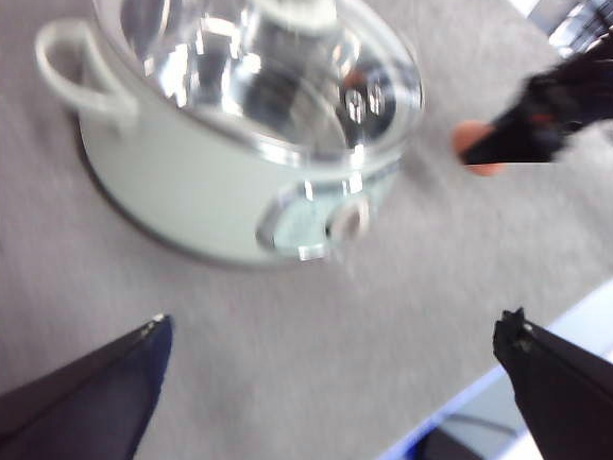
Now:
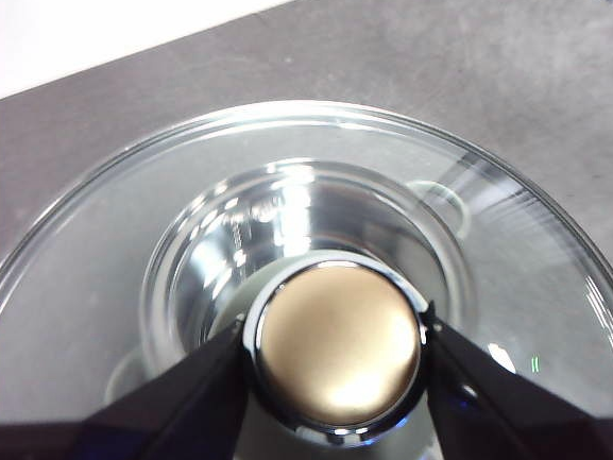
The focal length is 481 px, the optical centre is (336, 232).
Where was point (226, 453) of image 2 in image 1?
on the gripper
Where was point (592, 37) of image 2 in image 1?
[511, 34]
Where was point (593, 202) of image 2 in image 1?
hidden
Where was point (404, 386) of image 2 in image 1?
moved
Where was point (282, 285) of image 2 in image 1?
moved
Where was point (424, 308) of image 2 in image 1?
moved
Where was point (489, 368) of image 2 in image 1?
on the gripper
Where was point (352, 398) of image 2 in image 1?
out of view
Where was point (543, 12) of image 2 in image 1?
[477, 2]
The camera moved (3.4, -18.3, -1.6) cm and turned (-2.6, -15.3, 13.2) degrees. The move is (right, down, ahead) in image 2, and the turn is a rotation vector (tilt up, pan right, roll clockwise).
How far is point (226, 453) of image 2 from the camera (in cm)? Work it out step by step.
Same point in image 1: it moves with the camera, so can't triangulate
Depth by eye: about 10.5 cm
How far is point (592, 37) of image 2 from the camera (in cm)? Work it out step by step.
Same point in image 1: (511, 34)
Lens distortion: small
Without the rotation = (511, 34) rotated by (2.6, 15.3, -13.2) degrees = (617, -78)
Disparity in y = -78 - 37 = -115 px
Pixels from centre = -78 - 232 = -310 px
Depth = (focal length * move down - pixels from centre * move ahead) / disparity = (481 * (-18.3) - (-310) * (-1.6)) / (-115) = (-8802.3 - 496) / (-115) = -9298.3 / (-115) = 80.9 cm
